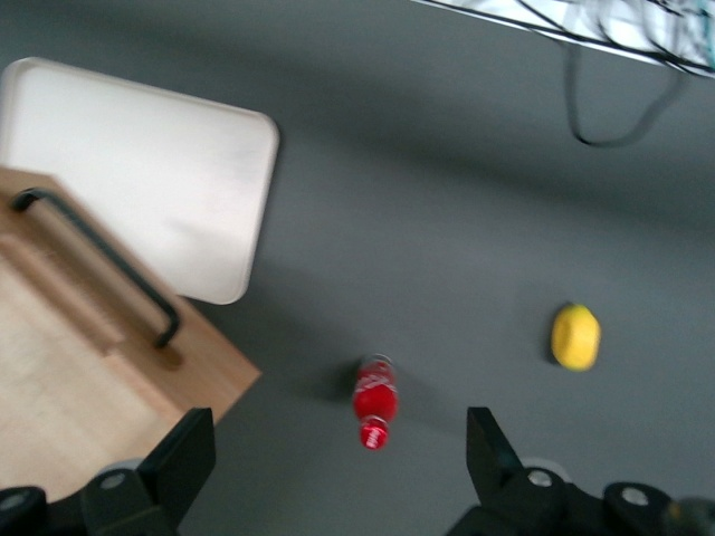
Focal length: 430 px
From this vantage point, how far off is the point at (32, 240)?
Answer: about 0.327 m
0.4 m: is the point at (524, 121) farther than that from the camera? Answer yes or no.
Answer: yes
Distance of the point at (269, 74) relative to the point at (524, 121)?
Answer: about 0.345 m
Which lies at a shorter distance from the camera: the point at (575, 208) or the point at (54, 354)?
Answer: the point at (54, 354)
Give me the depth of the point at (313, 65).
Answer: about 0.570 m
what is distance between the point at (484, 44) and the point at (313, 65)
Answer: about 0.226 m
